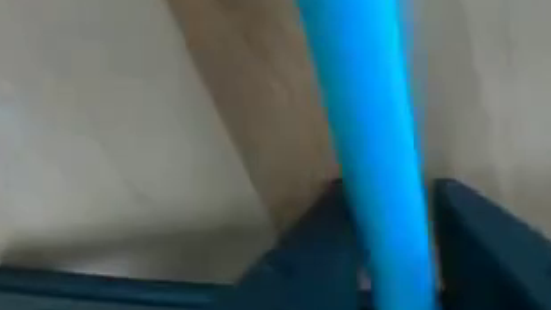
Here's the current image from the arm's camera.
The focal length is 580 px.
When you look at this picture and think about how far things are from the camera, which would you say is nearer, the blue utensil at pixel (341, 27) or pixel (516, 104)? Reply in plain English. When the blue utensil at pixel (341, 27) and pixel (516, 104) are compared by distance to the camera, the closer is the blue utensil at pixel (341, 27).
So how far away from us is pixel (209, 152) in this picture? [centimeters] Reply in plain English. In this image, the depth of pixel (209, 152) is roughly 10.3 cm.
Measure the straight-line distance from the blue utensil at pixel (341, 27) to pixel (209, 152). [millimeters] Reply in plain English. Pixel (209, 152) lies at a distance from the blue utensil at pixel (341, 27) of about 41 mm.
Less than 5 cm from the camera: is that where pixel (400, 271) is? No.
